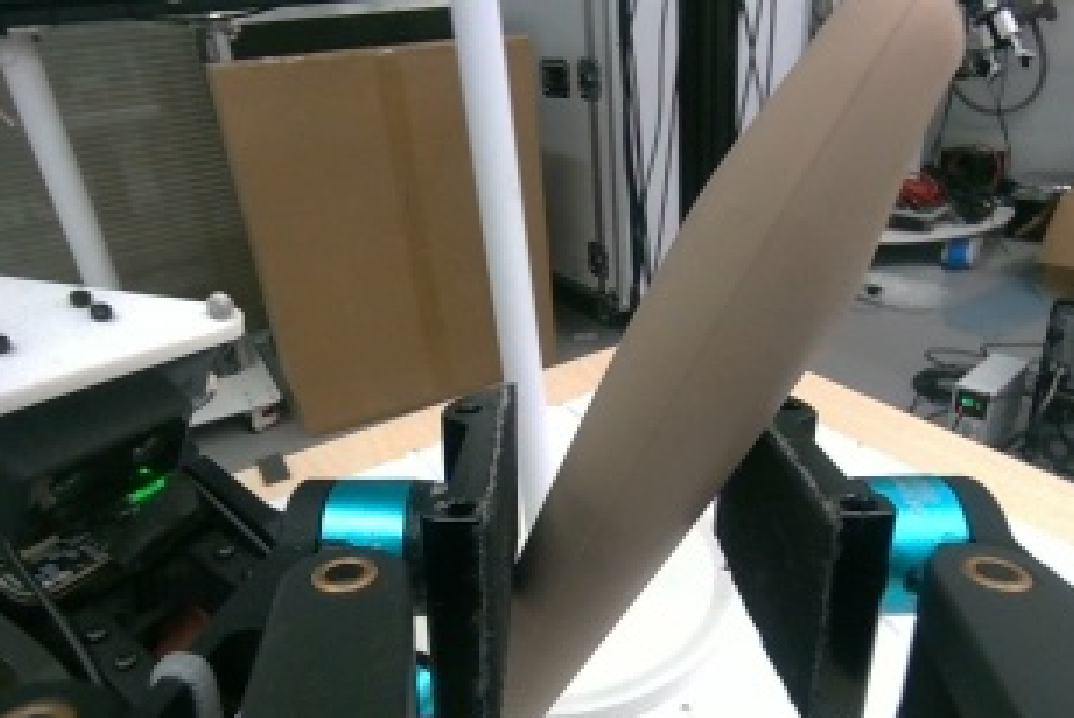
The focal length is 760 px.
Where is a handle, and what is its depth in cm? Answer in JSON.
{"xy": [729, 334], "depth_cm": 7.5}
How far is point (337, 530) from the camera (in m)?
0.079
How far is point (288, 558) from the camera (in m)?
0.079
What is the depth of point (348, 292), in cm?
186.9
